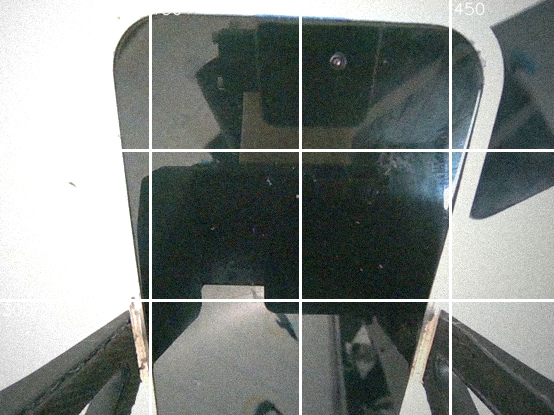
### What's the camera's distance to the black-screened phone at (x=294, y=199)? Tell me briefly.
I'd say 80 mm.

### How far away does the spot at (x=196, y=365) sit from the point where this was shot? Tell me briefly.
98 mm from the camera.

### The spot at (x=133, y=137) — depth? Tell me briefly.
The spot at (x=133, y=137) sits about 78 mm away.

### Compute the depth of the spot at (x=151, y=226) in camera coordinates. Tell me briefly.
Roughly 83 mm from the viewpoint.

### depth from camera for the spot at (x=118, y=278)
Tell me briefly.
That's 157 mm.

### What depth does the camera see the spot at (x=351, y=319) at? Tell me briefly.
Maybe 92 mm.

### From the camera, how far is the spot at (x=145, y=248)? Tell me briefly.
The spot at (x=145, y=248) sits about 84 mm away.

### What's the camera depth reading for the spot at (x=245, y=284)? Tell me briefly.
It's 88 mm away.

